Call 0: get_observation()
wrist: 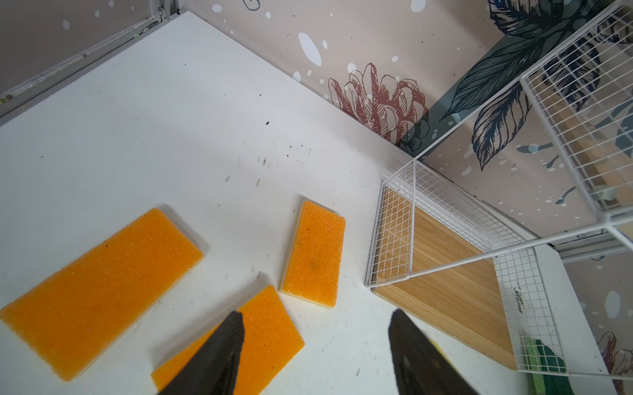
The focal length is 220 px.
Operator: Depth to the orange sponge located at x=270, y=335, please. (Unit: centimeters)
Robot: 22.6 cm
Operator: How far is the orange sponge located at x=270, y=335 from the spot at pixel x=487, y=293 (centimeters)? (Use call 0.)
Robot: 41.6 cm
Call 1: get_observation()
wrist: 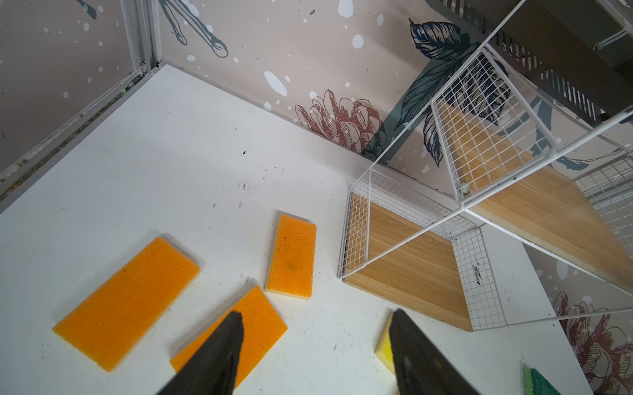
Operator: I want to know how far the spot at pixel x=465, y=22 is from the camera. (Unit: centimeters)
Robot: 28.5 cm
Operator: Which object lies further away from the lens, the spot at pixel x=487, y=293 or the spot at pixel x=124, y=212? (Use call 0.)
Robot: the spot at pixel x=487, y=293
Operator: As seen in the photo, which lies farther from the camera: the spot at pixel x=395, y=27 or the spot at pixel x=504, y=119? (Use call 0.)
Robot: the spot at pixel x=504, y=119
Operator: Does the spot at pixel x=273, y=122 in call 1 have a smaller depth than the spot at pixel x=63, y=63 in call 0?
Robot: no
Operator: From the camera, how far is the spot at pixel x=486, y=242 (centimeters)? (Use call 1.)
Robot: 64.7 cm
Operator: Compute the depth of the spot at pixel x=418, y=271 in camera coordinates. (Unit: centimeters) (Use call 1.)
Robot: 45.5 cm
